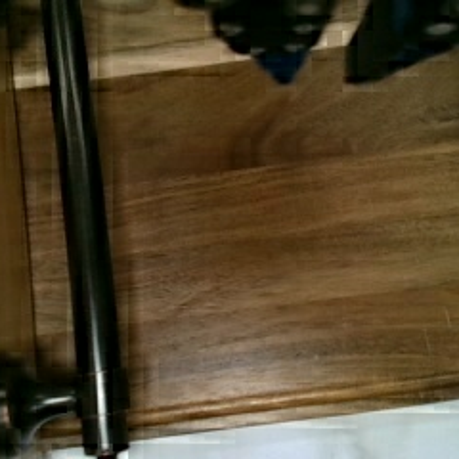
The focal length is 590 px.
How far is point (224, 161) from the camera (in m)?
0.369
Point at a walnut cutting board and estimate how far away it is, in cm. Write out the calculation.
Location: (352, 278)
Opposite edges: (323, 53), (366, 408)
Apparent size = √((366 - 323)² + (408 - 53)²) = 358 px
True size ≈ 22.1 cm
Depth = focal length × true size / apparent size = 590 × 22.1 / 358 = 36.4 cm
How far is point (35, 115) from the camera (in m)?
0.378
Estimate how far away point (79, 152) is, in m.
0.300
